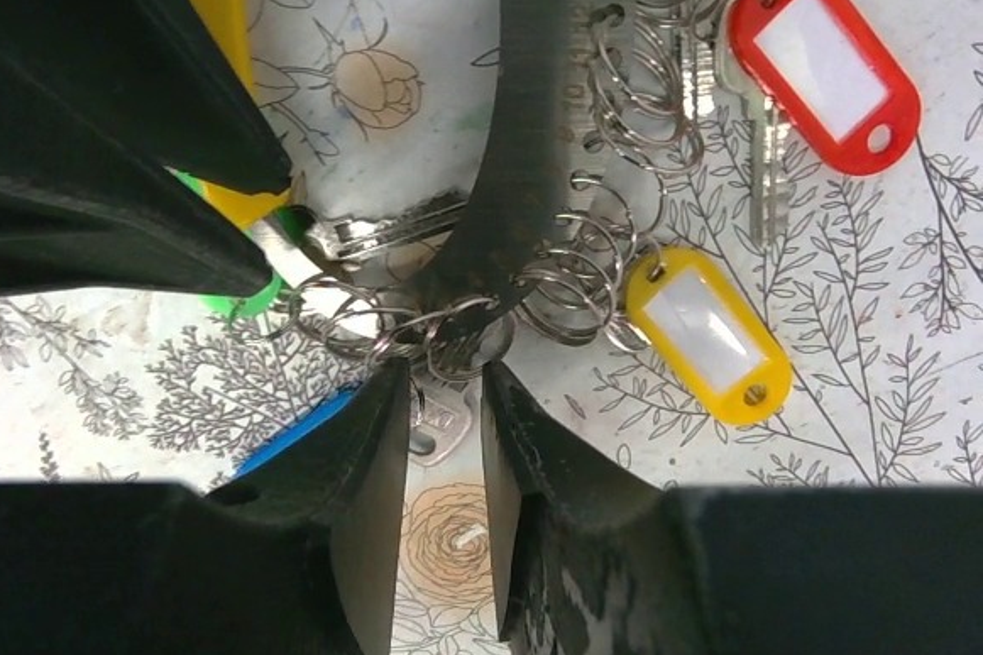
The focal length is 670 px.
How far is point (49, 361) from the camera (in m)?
0.161
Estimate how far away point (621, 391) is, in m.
0.158
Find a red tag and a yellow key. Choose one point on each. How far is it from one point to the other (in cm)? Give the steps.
Red tag: pixel (811, 51), depth ≈ 13.2 cm
Yellow key: pixel (699, 322), depth ≈ 14.8 cm
Difference in the image plane ≈ 5.8 cm
Depth difference = 14.8 - 13.2 = 1.6 cm
Straight-line distance = √(difference in the image plane² + depth difference²) = √(5.8² + 1.6²) = 6.0 cm
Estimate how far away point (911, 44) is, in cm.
13.3
